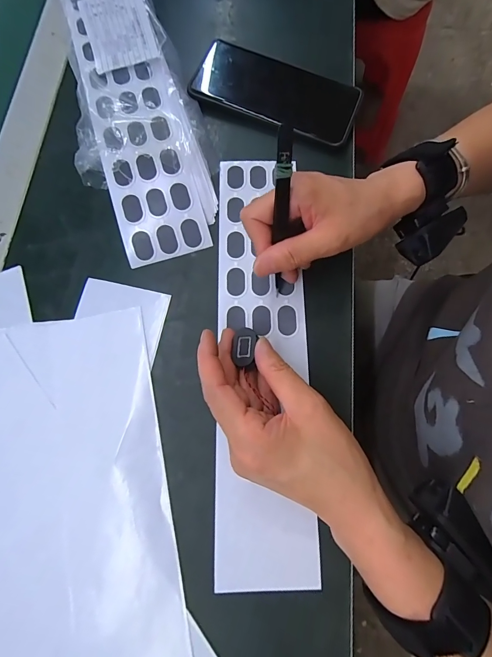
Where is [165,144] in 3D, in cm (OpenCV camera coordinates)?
(-7.2, -16.7, 29.3)

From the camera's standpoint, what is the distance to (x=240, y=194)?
305 mm

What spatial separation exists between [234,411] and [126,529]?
12.7 centimetres

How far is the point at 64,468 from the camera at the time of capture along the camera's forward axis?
0.267 m

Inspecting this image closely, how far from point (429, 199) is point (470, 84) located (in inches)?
51.91

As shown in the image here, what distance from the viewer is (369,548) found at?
214 millimetres

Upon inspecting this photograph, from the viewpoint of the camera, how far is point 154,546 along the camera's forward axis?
25.9cm

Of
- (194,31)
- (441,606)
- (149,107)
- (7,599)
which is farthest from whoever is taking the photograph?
(194,31)

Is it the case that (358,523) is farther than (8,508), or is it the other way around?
(8,508)

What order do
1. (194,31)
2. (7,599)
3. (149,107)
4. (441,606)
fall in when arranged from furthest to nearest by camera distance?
1. (194,31)
2. (149,107)
3. (7,599)
4. (441,606)

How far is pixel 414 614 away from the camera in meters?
0.209

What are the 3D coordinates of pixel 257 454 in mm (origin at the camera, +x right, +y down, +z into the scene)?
(7, 72, 207)

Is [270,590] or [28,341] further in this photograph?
[28,341]

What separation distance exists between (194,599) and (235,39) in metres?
0.500

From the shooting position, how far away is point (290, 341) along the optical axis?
0.283m

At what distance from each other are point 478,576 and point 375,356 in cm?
22.6

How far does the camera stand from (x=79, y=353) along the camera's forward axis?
28.1 centimetres

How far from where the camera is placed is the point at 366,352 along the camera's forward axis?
427 millimetres

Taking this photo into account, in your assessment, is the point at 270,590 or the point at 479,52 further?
the point at 479,52

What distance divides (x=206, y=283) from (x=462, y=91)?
141.2 centimetres

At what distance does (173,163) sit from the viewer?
0.955 feet

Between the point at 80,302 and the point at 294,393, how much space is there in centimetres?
19.2

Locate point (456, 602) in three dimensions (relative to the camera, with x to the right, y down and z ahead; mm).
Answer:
(123, 156, 211)
